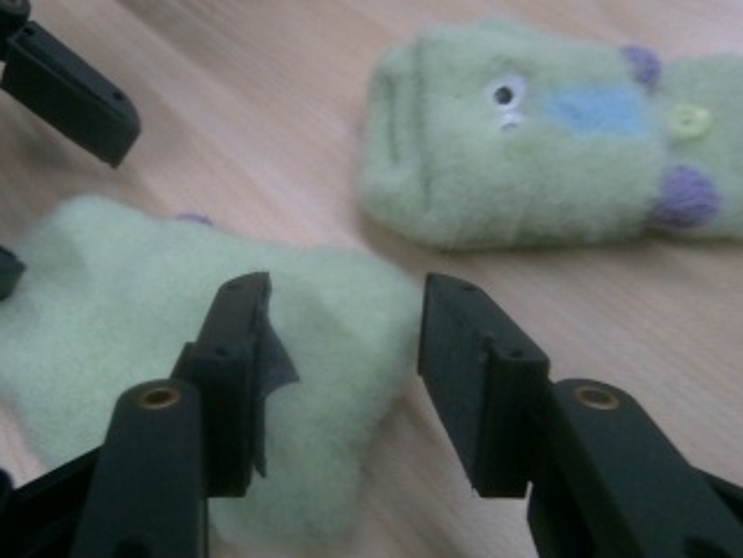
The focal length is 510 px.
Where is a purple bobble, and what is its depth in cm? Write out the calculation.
Position in the image: (688, 205)
Endpoints: (660, 192), (717, 211)
Size in the image = √((717 - 660)² + (211 - 192)²) = 60 px
Physical size ≈ 1.3 cm
Distance = focal length · physical size / size in the image = 510 · 1.3 / 60 = 11.1 cm
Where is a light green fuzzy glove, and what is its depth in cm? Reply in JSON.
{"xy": [551, 140], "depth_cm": 12.3}
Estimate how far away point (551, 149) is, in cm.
12.2
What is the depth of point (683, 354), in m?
0.118
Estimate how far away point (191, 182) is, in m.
0.163
